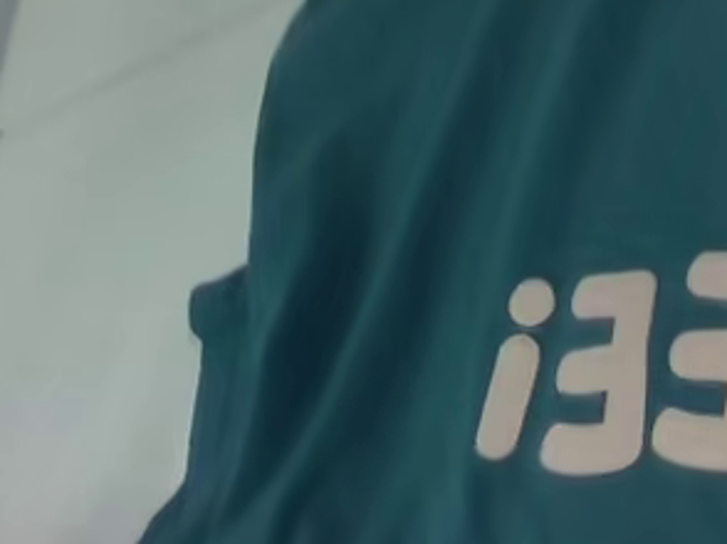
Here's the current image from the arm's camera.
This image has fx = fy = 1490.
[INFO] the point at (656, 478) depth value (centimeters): 37
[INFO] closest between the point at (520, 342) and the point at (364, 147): point at (520, 342)
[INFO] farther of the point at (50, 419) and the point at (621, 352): point at (50, 419)
